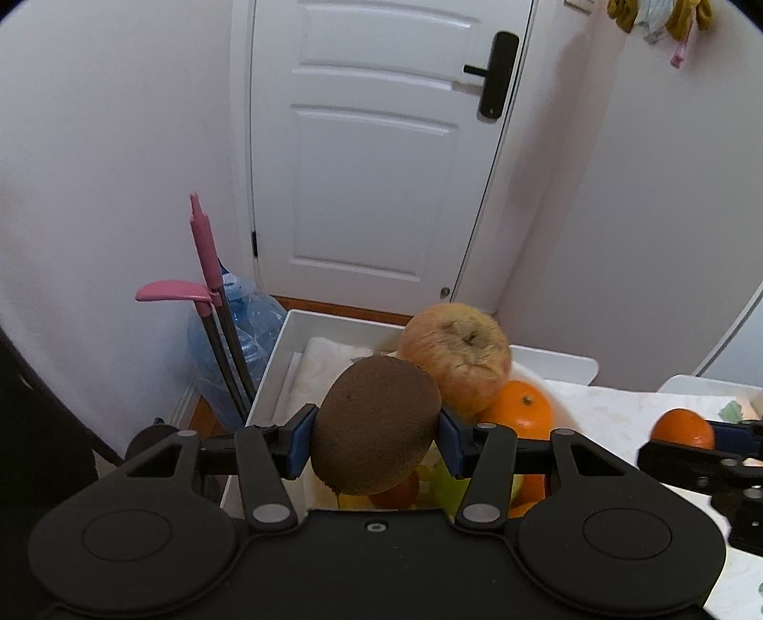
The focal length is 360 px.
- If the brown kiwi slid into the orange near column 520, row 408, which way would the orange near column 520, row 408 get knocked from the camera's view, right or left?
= right
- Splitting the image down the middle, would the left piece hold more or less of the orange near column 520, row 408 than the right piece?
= less
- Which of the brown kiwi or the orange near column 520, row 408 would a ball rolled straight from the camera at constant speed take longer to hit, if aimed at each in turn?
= the orange
